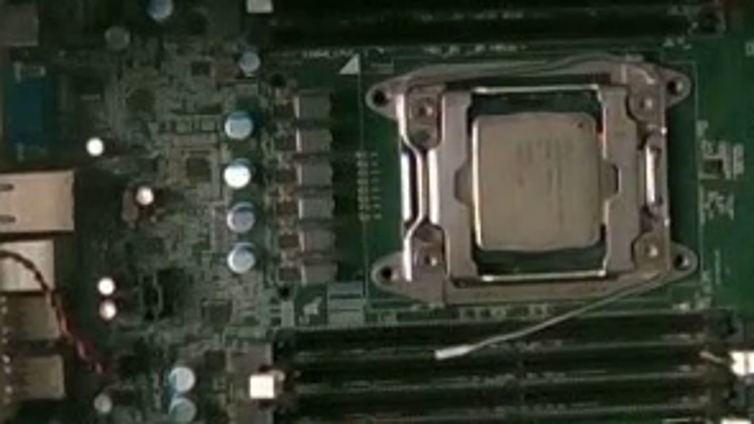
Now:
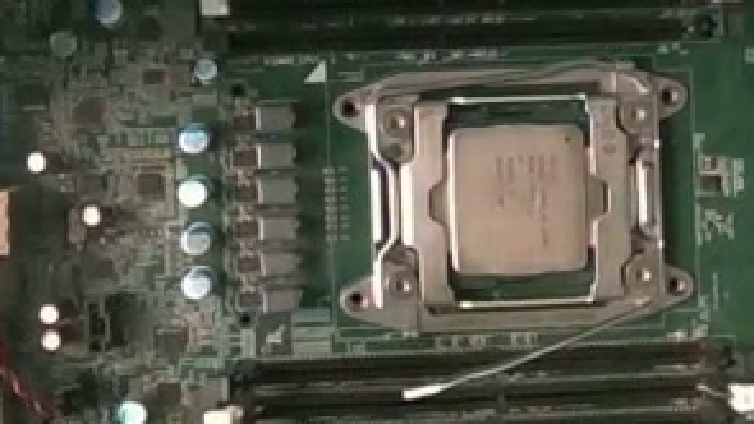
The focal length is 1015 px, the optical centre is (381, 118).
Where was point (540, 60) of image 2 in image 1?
[556, 53]
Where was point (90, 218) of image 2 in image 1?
[145, 198]
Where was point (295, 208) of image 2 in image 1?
[331, 189]
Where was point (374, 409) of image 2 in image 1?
[403, 375]
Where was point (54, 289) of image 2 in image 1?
[110, 264]
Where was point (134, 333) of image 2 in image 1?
[182, 304]
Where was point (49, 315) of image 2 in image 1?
[106, 287]
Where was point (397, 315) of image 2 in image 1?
[424, 288]
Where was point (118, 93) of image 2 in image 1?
[168, 83]
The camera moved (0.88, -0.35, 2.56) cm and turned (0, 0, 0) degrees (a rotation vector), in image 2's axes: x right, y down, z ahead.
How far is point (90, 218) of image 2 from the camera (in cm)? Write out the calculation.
In image 1: (145, 198)
Lens distortion: small
Corrected for the turn = (145, 198) rotated by (0, 0, 0) degrees = (145, 198)
Disparity in x = 145 − 90 = 55 px
Pixels from centre = 145 − 381 = -236 px
Depth = (focal length × move right − pixels from centre × move ahead) / disparity = (1015 × 0.88 − (-236) × 2.56) / 55 = (893.2 − (-604.16)) / 55 = 1497.36 / 55 = 27.2 cm
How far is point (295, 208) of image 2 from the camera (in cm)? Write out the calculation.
In image 1: (331, 189)
Lens distortion: small
Corrected for the turn = (331, 189) rotated by (0, 0, 0) degrees = (331, 189)
Disparity in x = 331 − 295 = 36 px
Pixels from centre = 331 − 381 = -50 px
Depth = (focal length × move right − pixels from centre × move ahead) / disparity = (1015 × 0.88 − (-50) × 2.56) / 36 = (893.2 − (-128)) / 36 = 1021.2 / 36 = 28.4 cm
